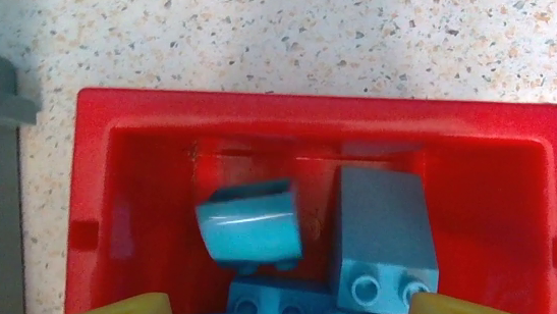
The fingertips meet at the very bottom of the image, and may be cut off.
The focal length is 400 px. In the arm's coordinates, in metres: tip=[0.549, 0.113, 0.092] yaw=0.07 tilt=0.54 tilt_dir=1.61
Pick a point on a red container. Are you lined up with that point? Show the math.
Red container: pixel (496, 164)
Going straight down, the gripper lands at: (287, 272)
Error right in the image ≈ 0.061 m
Error up in the image ≈ 0.035 m
Image right, in the arm's axes = (cos(yaw), sin(yaw)) = (cos(0.07), sin(0.07)) = (0.998, 0.070)
Image up, in the arm's axes = (-sin(yaw), cos(yaw)) = (-0.070, 0.998)
Move = error right · image right + error up · image up = 0.061 · (0.998, 0.070) + 0.035 · (-0.070, 0.998) = (0.058, 0.039) m
Goal = tip + move = (0.549, 0.113) + (0.058, 0.039) = (0.607, 0.152) m
Distance to move = √(0.058² + 0.039²) = 0.070 m
Lined up (within 0.02 m)? 0.070 ≥ 0.02, so no
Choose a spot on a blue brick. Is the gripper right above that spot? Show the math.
Blue brick: pixel (385, 254)
Going straight down, the gripper lands at: (287, 272)
Error right in the image ≈ 0.033 m
Error up in the image ≈ 0.008 m
Image right, in the arm's axes = (cos(yaw), sin(yaw)) = (cos(0.07), sin(0.07)) = (0.998, 0.070)
Image up, in the arm's axes = (-sin(yaw), cos(yaw)) = (-0.070, 0.998)
Move = error right · image right + error up · image up = 0.033 · (0.998, 0.070) + 0.008 · (-0.070, 0.998) = (0.032, 0.010) m
Goal = tip + move = (0.549, 0.113) + (0.032, 0.010) = (0.581, 0.123) m
Distance to move = √(0.032² + 0.010²) = 0.034 m
Lined up (within 0.02 m)? 0.034 ≥ 0.02, so no
